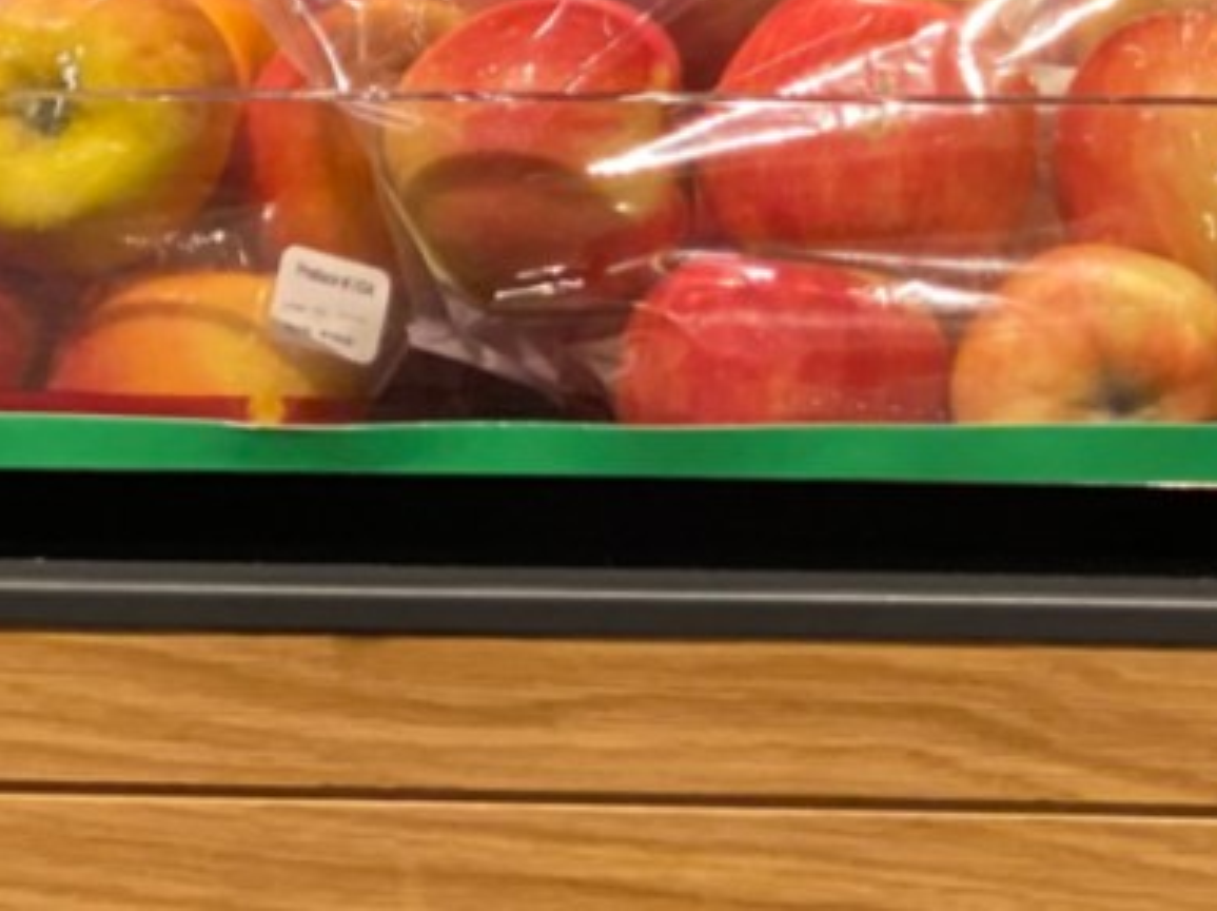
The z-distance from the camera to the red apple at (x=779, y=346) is 5 feet.
